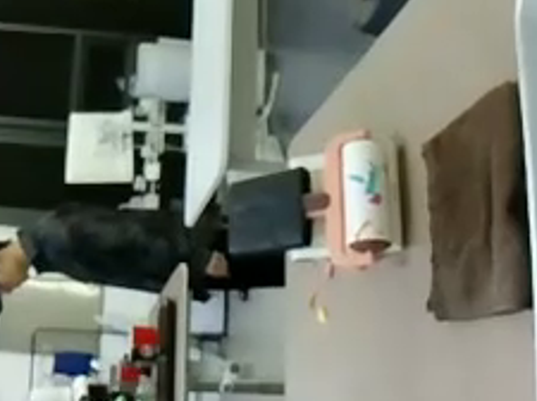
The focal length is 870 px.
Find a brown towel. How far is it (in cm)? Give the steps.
Pixel: (473, 158)
Opposite edges: (473, 107), (480, 317)
Size in pixels = √((480 − 473)² + (317 − 107)²) = 210 px
Actual size ≈ 16.4 cm
Depth = focal length × actual size / size in pixels = 870 × 16.4 / 210 = 67.9 cm
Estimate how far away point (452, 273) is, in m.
0.672
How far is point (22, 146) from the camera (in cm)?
617.9
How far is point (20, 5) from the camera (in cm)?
626.6
